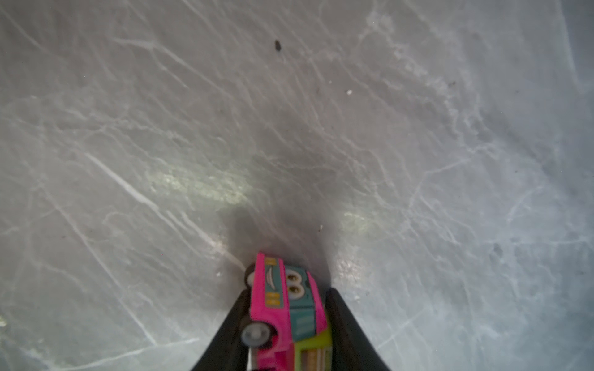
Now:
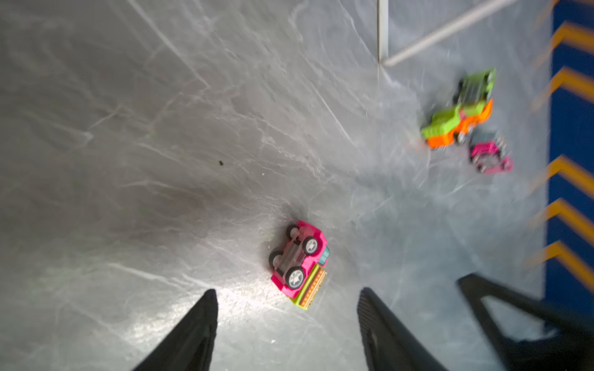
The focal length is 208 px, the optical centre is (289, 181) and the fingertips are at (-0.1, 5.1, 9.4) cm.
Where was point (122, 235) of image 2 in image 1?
[110, 121]
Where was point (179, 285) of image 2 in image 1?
[174, 226]
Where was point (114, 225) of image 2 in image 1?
[101, 102]
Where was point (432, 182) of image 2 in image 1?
out of view
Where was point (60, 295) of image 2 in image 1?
[34, 174]
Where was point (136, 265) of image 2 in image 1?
[124, 174]
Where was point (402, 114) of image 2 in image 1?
out of view
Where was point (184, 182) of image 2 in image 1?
[210, 65]
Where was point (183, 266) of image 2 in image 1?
[185, 202]
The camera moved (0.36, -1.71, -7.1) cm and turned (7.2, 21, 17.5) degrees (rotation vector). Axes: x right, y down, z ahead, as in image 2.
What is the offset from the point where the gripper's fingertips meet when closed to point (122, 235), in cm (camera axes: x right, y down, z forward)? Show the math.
Match in image 1: (110, 121)
Lens distortion: small
With the camera's turn undone = (110, 121) rotated by (-7.2, -21, -17.5) degrees = (-106, 226)
Parallax in x = -106 − 122 = -228 px
Pixels from centre = -106 − 289 = -395 px
Depth = (focal length × move right − pixels from centre × move ahead) ÷ parallax = (208 × 0.36 − (-395) × (-7.1)) ÷ (-228) = (74.88 − 2804.5) ÷ (-228) = -2729.62 ÷ (-228) = 12.0 cm
Right of the camera ≈ -9.6 cm
Down from the camera ≈ 2.9 cm
Offset = (right, down, depth) − fingertips = (-9.6, 2.9, 12.0) − (-0.1, 5.1, 9.4) = (-9.5, -2.2, 2.6) cm
If I closed now, would that point be between the fingertips? no
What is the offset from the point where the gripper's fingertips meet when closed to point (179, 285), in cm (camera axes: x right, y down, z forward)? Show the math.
Match in image 1: (174, 226)
Lens distortion: small
With the camera's turn undone = (174, 226) rotated by (-7.2, -21, -17.5) degrees = (67, 337)
Parallax in x = 67 − 179 = -112 px
Pixels from centre = 67 − 289 = -222 px
Depth = (focal length × move right − pixels from centre × move ahead) ÷ parallax = (208 × 0.36 − (-222) × (-7.1)) ÷ (-112) = (74.88 − 1576.2) ÷ (-112) = -1501.32 ÷ (-112) = 13.4 cm
Right of the camera ≈ -7.0 cm
Down from the camera ≈ 6.3 cm
Offset = (right, down, depth) − fingertips = (-7.0, 6.3, 13.4) − (-0.1, 5.1, 9.4) = (-6.9, 1.2, 4.0) cm
If I closed now, would that point be between the fingertips? no
